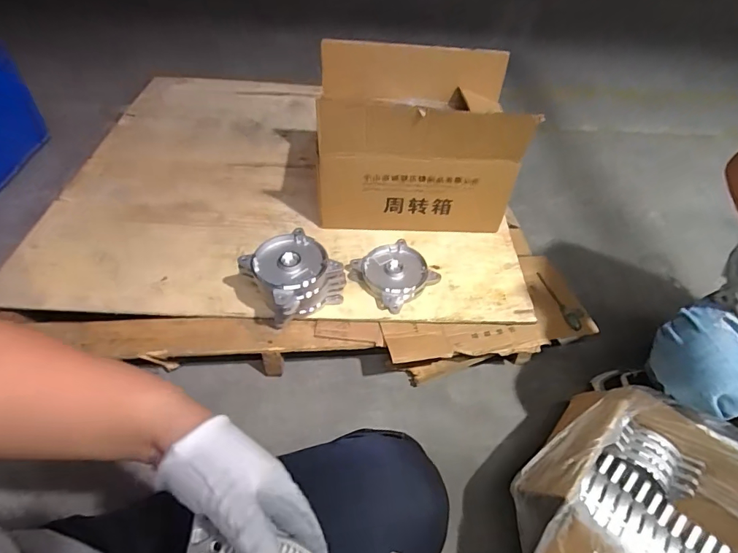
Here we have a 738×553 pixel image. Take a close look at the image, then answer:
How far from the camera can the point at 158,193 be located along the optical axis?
108.5cm

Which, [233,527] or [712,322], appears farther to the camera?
[712,322]

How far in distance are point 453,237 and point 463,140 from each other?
247mm

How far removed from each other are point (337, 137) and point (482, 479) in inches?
26.71

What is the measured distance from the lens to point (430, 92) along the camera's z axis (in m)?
1.02

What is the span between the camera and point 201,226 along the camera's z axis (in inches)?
40.34

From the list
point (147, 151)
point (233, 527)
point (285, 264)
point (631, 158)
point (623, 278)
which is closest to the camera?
point (233, 527)

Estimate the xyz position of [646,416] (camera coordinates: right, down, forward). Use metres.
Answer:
(0.439, 0.221, 0.670)

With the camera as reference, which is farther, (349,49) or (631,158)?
(631,158)

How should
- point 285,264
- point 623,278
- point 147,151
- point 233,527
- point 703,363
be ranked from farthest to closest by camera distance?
point 147,151 > point 623,278 > point 285,264 > point 703,363 > point 233,527

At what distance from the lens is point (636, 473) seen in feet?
2.10

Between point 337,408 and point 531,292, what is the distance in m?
0.47

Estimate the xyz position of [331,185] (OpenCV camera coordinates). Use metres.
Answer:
(-0.080, -0.196, 0.949)

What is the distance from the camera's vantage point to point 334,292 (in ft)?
2.85

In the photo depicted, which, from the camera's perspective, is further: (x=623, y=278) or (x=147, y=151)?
(x=147, y=151)

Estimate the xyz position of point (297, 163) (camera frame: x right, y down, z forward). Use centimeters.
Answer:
(-19.0, -30.7, 119.5)

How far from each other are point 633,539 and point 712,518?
205mm

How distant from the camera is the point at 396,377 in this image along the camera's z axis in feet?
2.94

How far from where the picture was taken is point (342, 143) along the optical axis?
33.73 inches

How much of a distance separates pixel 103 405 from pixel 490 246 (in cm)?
84.2

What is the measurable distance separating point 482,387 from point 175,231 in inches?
29.43

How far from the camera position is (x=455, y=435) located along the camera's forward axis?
32.36 inches

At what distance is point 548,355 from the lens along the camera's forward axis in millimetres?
934
